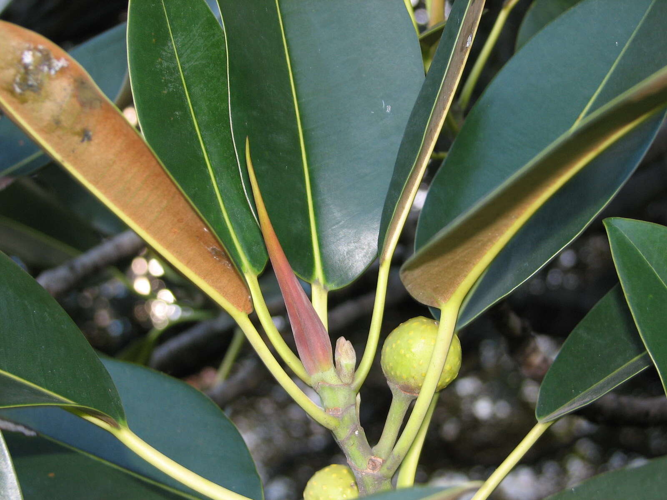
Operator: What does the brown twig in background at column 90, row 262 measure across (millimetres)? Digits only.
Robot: 11
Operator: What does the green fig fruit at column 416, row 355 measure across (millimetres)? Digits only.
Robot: 23
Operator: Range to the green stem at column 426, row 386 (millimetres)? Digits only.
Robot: 251
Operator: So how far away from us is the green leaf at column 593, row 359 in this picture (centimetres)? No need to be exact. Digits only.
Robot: 30
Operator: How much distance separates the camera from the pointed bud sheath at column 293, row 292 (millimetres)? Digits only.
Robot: 255
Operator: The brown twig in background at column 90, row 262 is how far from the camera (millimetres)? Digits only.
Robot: 460
